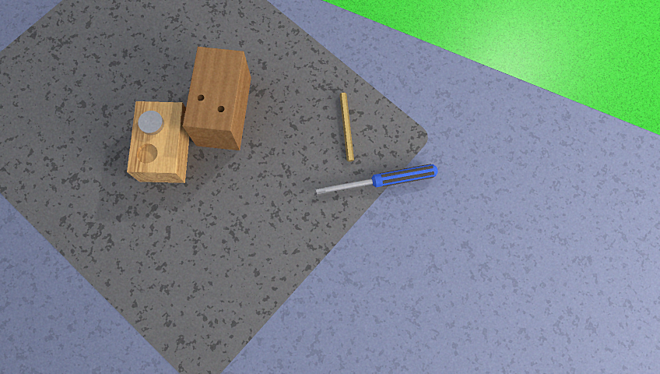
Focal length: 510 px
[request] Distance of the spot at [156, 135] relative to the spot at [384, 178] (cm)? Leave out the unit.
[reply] 24
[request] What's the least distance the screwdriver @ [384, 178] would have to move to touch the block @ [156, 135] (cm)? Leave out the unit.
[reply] 14
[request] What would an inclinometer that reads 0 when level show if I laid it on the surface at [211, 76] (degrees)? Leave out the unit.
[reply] 0
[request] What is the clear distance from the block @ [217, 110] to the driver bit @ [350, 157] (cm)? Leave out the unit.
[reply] 10
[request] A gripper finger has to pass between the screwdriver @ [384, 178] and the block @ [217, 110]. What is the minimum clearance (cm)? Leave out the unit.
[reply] 9
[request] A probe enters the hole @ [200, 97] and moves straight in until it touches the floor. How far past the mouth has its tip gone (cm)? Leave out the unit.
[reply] 1
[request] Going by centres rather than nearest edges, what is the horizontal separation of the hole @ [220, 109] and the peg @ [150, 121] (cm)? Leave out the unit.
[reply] 7
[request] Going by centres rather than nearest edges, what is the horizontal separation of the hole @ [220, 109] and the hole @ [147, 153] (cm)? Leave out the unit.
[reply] 9
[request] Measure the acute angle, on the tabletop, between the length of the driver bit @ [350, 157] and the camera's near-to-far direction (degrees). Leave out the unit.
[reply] 10
